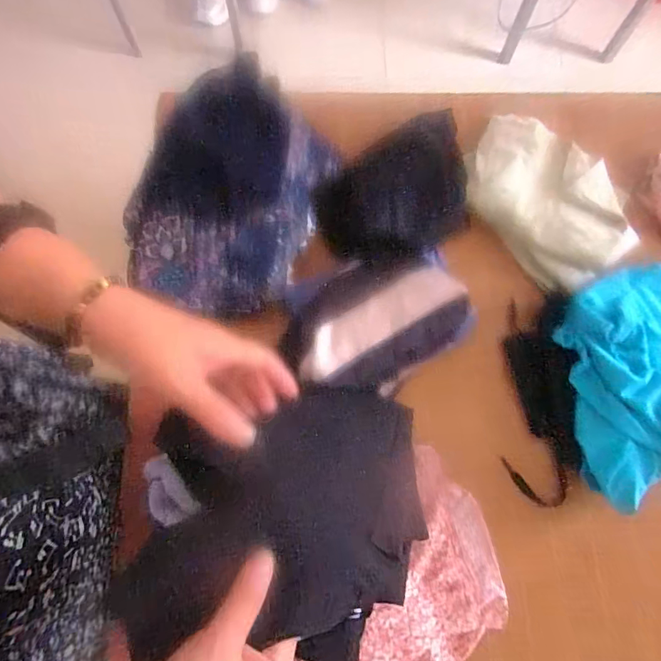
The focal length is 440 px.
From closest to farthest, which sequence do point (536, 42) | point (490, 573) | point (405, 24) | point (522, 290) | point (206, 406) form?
point (206, 406), point (490, 573), point (522, 290), point (536, 42), point (405, 24)

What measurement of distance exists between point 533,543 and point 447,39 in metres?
1.598

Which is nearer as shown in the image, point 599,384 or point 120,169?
point 599,384

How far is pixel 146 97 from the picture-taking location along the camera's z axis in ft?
5.526

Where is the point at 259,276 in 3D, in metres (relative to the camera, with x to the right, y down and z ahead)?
(-0.102, -0.078, 0.632)

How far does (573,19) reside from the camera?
4.452 ft

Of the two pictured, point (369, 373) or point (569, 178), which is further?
point (569, 178)

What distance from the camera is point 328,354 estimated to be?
60.3cm

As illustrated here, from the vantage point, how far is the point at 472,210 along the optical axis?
717 mm

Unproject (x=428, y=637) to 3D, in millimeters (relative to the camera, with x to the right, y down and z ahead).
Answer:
(120, 377, 548)

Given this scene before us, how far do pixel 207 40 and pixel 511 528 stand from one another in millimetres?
1813

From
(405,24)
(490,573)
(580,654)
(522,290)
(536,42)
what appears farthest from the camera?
(405,24)

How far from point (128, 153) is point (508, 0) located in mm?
1450

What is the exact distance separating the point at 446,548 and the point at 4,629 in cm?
49.6

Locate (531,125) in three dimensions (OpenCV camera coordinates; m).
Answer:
(0.344, -0.352, 0.768)

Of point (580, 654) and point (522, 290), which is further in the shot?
point (580, 654)

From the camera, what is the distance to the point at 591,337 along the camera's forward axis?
0.606 m

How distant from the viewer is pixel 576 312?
0.627 meters

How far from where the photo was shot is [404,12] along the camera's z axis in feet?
5.154

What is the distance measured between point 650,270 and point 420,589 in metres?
0.571

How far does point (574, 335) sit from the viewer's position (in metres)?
0.616

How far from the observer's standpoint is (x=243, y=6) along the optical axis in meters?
1.616

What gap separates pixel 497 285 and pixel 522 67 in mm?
1171
